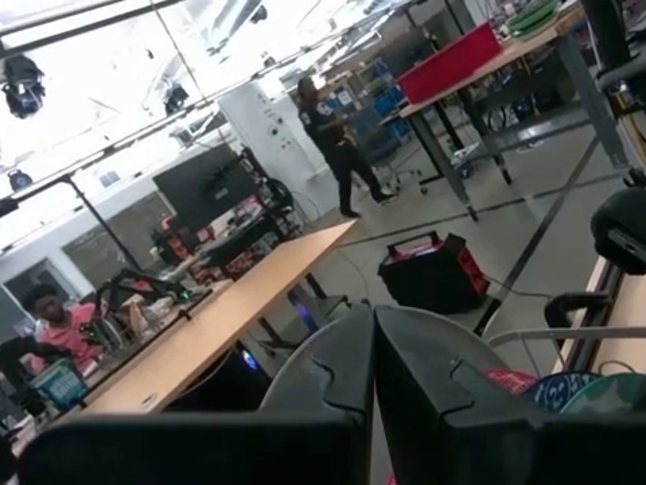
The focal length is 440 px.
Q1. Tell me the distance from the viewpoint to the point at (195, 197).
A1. 2.756 metres

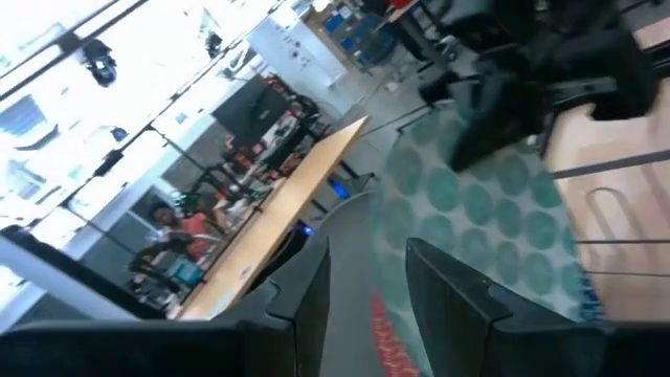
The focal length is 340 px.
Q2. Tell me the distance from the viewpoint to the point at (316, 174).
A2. 1.970 metres

